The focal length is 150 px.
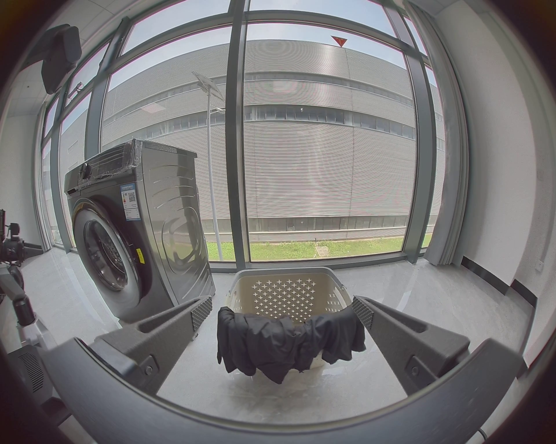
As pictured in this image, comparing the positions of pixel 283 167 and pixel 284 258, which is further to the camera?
pixel 284 258

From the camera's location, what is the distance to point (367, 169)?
3.177 feet

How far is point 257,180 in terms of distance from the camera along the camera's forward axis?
97.2cm

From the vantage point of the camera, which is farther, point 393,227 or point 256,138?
point 393,227

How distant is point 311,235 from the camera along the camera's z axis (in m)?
1.110

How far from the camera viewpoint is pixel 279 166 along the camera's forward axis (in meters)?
0.948

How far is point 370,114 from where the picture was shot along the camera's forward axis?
33.02 inches

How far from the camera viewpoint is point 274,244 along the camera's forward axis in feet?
3.668

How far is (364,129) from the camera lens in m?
0.876

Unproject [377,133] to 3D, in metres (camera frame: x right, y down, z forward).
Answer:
(0.722, -0.648, 0.885)

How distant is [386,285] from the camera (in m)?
0.863

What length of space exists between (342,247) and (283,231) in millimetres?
507

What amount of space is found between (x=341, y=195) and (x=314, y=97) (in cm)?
70.2

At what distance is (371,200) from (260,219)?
0.858 m

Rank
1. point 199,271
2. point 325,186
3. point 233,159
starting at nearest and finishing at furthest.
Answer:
point 199,271 → point 233,159 → point 325,186

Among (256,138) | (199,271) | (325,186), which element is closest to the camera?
(199,271)

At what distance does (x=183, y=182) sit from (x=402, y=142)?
1508 mm

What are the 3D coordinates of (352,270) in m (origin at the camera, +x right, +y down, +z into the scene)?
(0.580, 0.377, 1.081)

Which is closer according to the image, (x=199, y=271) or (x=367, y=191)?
(x=199, y=271)

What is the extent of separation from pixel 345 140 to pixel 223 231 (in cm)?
107.3

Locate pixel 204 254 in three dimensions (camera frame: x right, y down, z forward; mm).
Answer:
(-403, 178, 759)

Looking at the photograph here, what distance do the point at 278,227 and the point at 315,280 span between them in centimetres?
56.5

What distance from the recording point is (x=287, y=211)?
104.3cm
